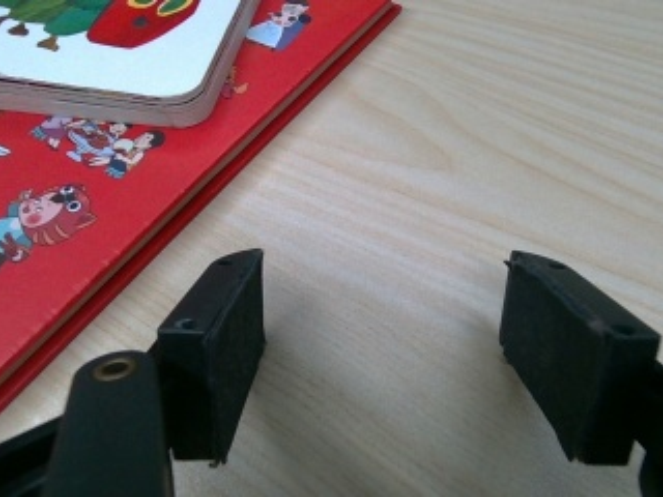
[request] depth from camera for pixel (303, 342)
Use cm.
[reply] Approximately 10.7 cm.
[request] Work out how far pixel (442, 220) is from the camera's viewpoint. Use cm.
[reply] Approximately 12.4 cm.
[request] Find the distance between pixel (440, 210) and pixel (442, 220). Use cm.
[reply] Approximately 0.4 cm.
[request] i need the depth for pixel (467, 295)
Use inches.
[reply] Approximately 4.4 in.
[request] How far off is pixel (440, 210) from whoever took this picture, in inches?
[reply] Approximately 5.0 in.
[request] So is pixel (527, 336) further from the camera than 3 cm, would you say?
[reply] Yes.
